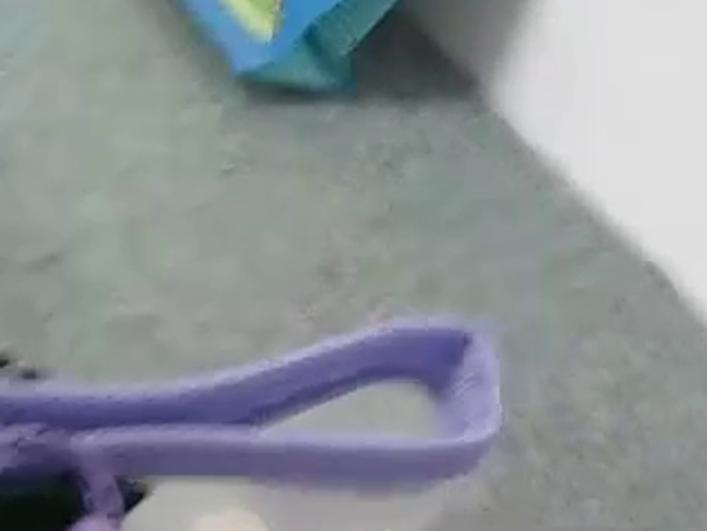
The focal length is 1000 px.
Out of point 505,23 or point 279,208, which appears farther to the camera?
point 505,23

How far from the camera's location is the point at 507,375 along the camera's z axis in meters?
0.473

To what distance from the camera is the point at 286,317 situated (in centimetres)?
46.5

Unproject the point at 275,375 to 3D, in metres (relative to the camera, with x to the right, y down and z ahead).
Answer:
(-0.013, 0.018, 0.165)

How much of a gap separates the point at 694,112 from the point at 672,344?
12.4 cm

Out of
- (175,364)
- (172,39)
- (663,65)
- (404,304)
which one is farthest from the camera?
(172,39)

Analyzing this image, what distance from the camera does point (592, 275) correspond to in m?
0.547

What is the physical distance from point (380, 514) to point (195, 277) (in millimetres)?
143

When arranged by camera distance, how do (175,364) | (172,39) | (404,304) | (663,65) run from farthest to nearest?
(172,39)
(663,65)
(404,304)
(175,364)

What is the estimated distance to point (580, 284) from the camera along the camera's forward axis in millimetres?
539

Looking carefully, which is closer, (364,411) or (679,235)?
(364,411)

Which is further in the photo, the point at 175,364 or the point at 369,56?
the point at 369,56

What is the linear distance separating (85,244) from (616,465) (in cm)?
25.8

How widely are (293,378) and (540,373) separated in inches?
13.04

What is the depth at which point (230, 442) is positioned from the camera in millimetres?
153

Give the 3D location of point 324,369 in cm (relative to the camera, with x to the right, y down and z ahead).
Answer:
(-0.5, 1.7, 16.8)

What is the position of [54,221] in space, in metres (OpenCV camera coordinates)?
(-0.131, -0.018, 0.472)

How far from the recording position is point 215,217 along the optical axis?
50.2 cm

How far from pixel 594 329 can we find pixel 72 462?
406 millimetres

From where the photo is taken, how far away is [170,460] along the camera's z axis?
150 millimetres

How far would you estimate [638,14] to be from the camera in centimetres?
55.0

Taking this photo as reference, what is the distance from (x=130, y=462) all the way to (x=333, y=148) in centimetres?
43.2

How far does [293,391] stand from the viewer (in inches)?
6.56
